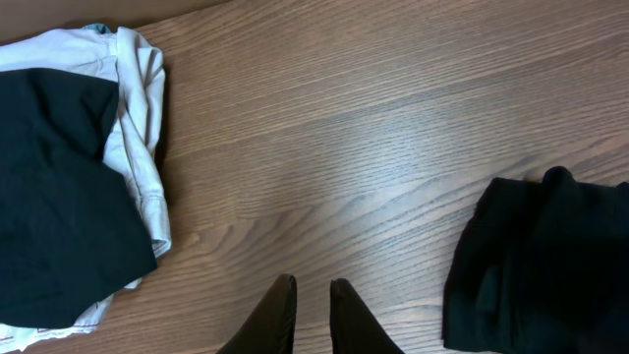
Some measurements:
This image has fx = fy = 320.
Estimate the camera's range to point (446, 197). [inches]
13.2 in
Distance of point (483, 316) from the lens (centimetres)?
30.4 cm
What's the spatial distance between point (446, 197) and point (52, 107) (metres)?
0.370 m
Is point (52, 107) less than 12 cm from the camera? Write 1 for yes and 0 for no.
0
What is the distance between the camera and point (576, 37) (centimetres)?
33.6 cm
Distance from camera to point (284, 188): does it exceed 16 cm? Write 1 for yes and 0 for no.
1
